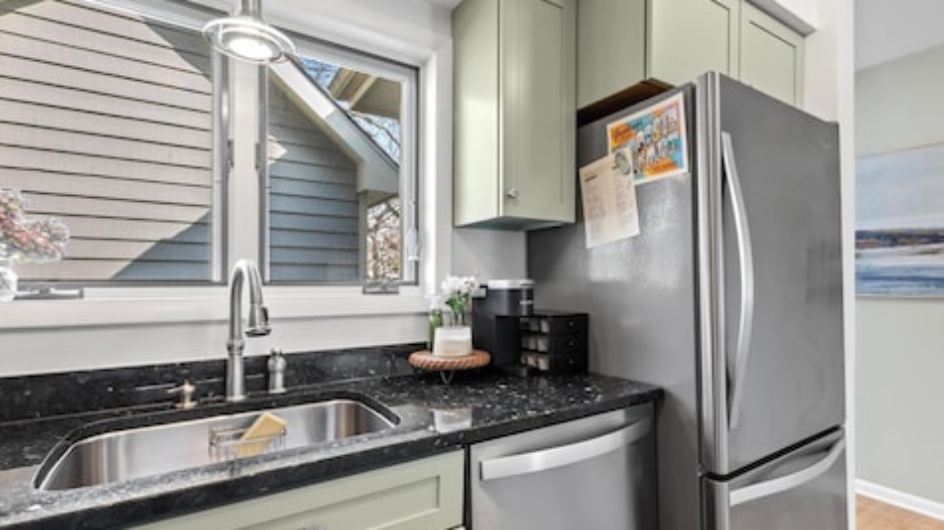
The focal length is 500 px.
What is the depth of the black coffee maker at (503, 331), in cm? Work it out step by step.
Endpoints: (503, 279), (503, 372)
True size ≈ 32.2 cm
Size in pixels = 372 - 279 = 93 px
Distance from the camera = focal length × true size / size in pixels = 500 × 32.2 / 93 = 173.1 cm
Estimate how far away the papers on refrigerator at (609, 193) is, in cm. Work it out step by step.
Endpoints: (605, 155), (613, 243)
True size ≈ 29.1 cm
Size in pixels = √((613 - 605)² + (243 - 155)²) = 88 px
Distance from the camera = focal length × true size / size in pixels = 500 × 29.1 / 88 = 165.3 cm
